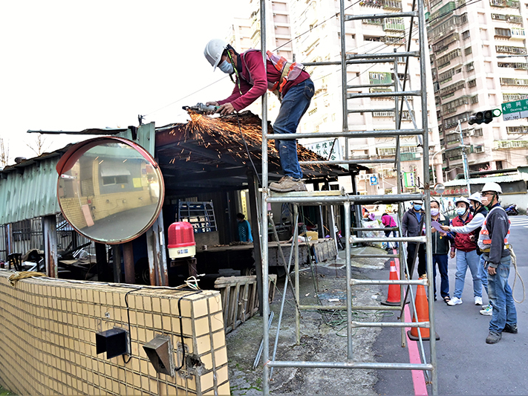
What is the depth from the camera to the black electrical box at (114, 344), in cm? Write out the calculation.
Edges: (95, 342), (128, 342)
Actual size across the line of sight: about 23.1 cm
Size in pixels = 128 - 95 = 33 px
Focal length: about 380 px
Depth = focal length * actual size / size in pixels = 380 * 23.1 / 33 = 266.0 cm
